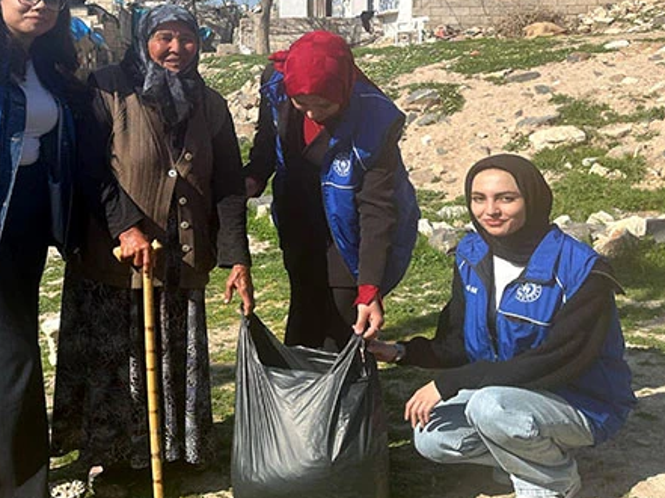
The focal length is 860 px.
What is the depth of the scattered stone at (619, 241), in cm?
580.9
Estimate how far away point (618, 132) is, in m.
8.977
